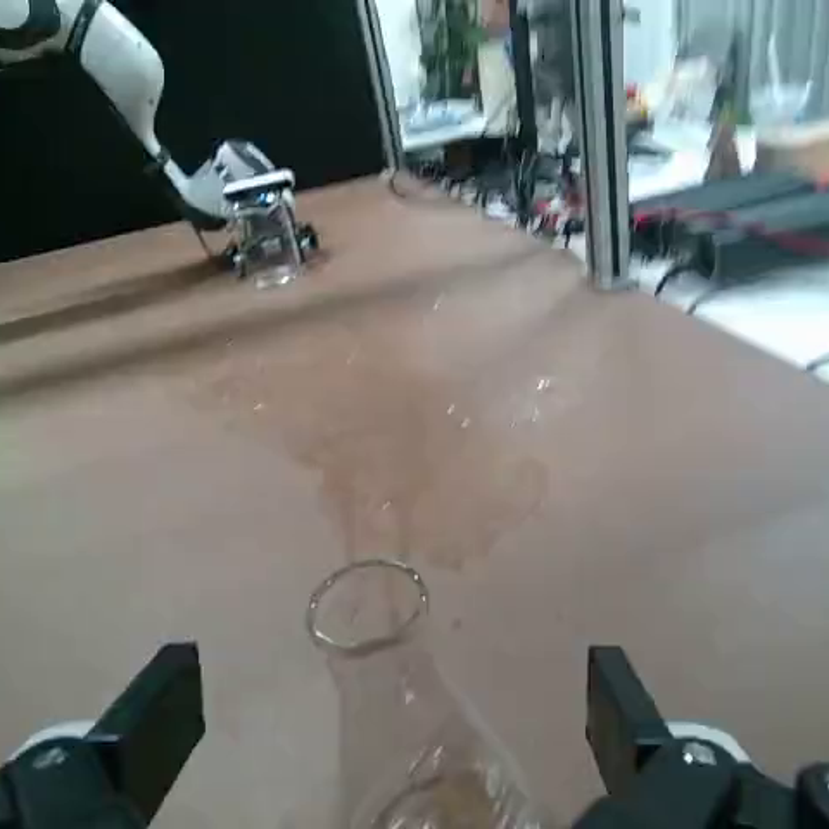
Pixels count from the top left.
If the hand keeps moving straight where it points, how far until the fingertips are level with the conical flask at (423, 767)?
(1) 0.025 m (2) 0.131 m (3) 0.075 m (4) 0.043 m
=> 2
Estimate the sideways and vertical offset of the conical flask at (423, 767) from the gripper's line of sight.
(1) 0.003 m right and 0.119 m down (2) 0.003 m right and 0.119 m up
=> 1
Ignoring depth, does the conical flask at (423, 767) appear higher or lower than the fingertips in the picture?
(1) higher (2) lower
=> 2
